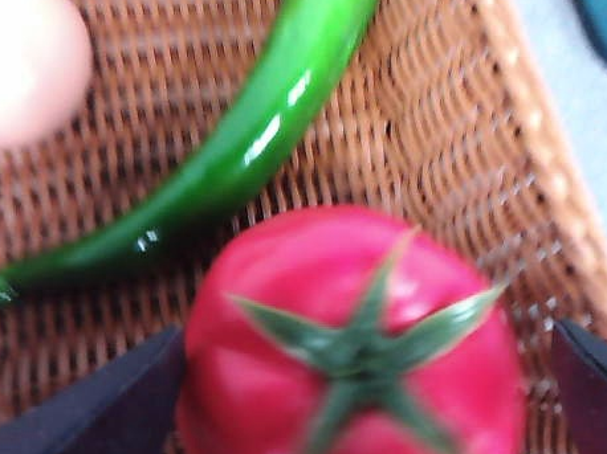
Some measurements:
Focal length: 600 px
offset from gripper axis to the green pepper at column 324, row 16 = left 0.6 in, then up 2.2 in
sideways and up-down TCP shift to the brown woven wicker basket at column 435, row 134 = right 0.8 in, then up 0.8 in
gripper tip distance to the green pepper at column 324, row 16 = 4.7 in
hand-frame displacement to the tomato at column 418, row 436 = right 0.3 in, then down 0.3 in, then back 0.7 in
